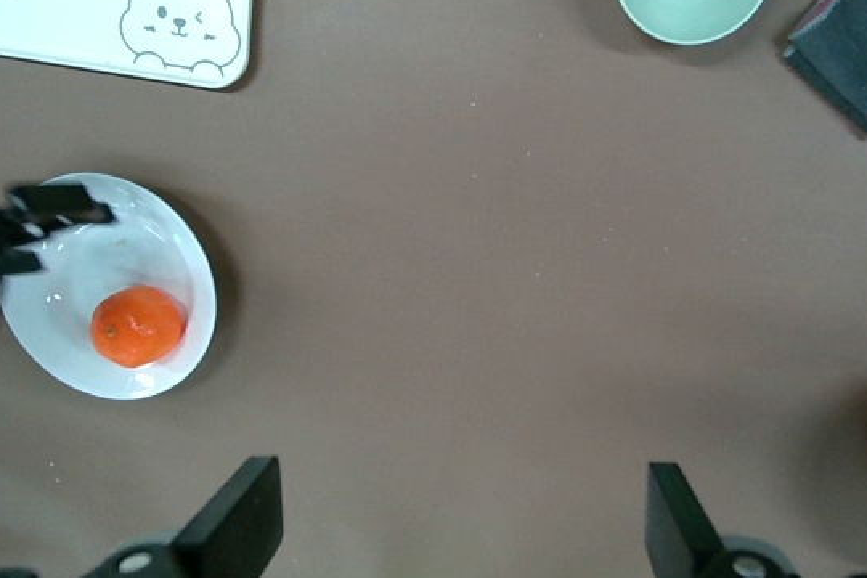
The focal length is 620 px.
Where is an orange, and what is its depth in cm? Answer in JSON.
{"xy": [138, 325], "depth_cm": 56.3}
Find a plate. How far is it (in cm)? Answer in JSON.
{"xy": [172, 248], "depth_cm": 59.2}
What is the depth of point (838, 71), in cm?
49.7
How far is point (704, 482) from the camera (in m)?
0.60
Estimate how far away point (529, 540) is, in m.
0.63
